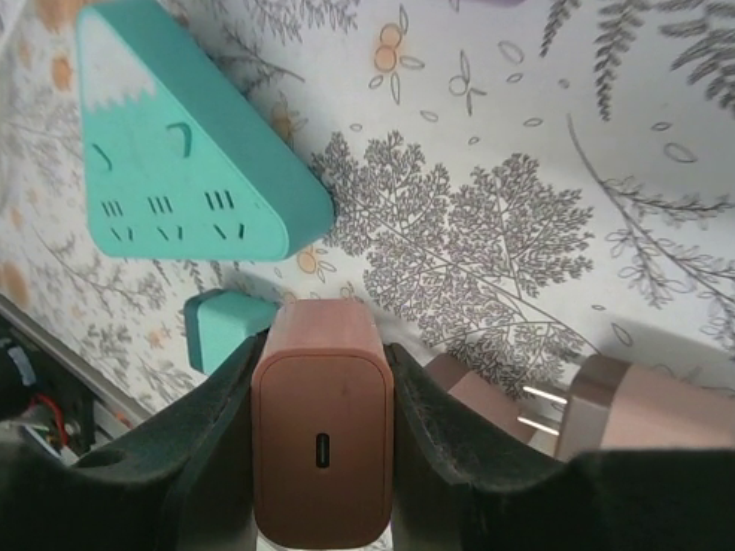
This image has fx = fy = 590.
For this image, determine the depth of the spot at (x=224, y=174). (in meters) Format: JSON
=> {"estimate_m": 0.232}
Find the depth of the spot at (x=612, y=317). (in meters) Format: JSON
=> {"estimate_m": 0.196}
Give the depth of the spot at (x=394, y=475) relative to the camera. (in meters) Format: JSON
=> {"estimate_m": 0.114}
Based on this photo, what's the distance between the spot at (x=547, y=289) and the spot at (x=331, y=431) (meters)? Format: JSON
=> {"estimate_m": 0.121}
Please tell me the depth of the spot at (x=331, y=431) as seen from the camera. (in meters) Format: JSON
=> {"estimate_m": 0.110}
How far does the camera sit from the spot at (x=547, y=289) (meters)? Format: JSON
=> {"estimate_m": 0.206}
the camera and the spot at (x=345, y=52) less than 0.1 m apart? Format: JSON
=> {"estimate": false}
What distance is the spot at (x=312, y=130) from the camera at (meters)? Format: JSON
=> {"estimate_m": 0.246}
